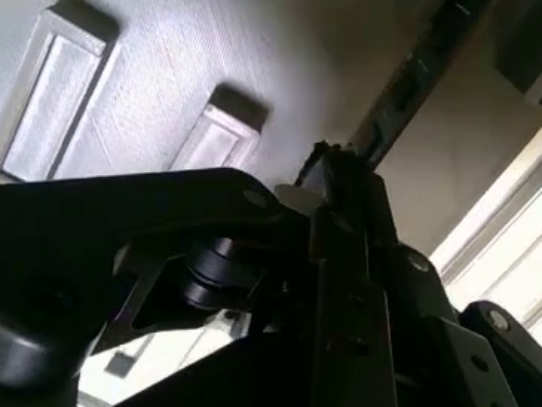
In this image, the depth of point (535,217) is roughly 19.4 centimetres.
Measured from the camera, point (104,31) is 16.2 centimetres away.
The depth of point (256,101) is 17.2 centimetres.
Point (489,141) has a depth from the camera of 17.4 centimetres.
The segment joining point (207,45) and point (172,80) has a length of 1.5 centimetres.
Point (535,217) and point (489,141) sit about 4.0 centimetres from each other.
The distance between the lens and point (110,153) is 18.2 centimetres.
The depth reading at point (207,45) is 16.5 centimetres.
